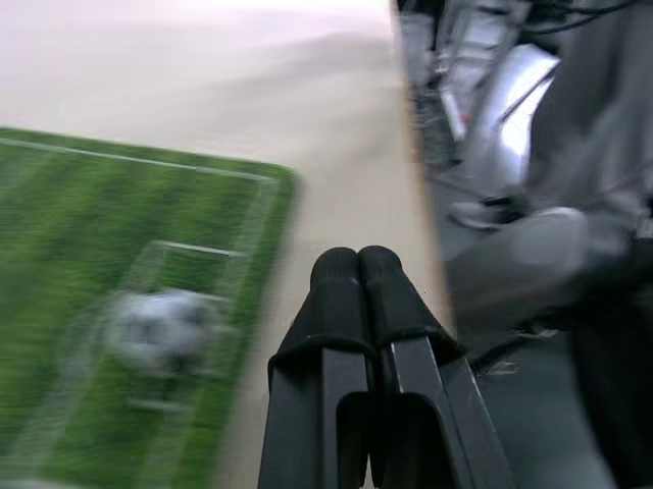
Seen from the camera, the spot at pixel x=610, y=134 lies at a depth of 33.4 in.
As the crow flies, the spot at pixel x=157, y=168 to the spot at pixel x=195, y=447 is 5.3 in.
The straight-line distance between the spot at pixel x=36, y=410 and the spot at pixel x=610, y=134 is 41.2 in.
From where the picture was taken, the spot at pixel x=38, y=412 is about 4.2 in away.
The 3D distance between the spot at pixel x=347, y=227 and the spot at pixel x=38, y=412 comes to 4.6 in.
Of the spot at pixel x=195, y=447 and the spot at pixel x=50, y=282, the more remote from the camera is the spot at pixel x=50, y=282.
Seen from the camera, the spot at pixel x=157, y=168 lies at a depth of 7.5 in.
